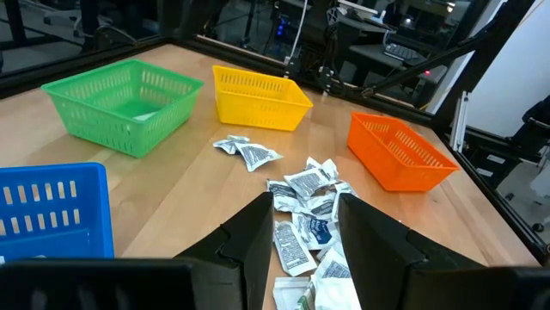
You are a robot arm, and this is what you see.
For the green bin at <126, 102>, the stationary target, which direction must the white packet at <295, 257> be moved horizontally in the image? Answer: left
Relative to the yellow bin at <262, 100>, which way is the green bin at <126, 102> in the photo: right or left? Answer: left
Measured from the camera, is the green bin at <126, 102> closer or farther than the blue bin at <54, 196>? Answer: farther
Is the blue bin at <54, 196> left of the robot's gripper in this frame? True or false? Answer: true
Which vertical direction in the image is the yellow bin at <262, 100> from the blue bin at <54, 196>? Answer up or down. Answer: up
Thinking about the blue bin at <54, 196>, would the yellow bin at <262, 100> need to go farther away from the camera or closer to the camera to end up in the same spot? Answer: closer
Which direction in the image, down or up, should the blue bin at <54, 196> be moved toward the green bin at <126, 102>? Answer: up
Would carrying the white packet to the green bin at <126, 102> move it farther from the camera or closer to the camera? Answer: farther
